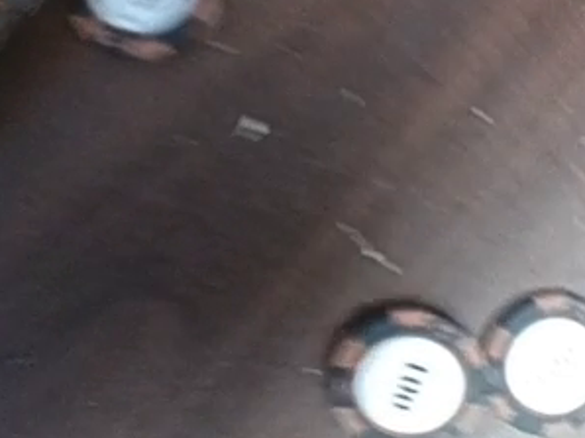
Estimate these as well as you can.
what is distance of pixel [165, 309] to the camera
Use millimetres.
175 millimetres
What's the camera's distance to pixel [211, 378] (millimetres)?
175 millimetres
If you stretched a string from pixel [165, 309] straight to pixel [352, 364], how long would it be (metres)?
0.052 metres
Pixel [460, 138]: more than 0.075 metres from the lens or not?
Yes
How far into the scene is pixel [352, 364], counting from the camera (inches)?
6.6 inches
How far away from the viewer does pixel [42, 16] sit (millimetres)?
175 millimetres
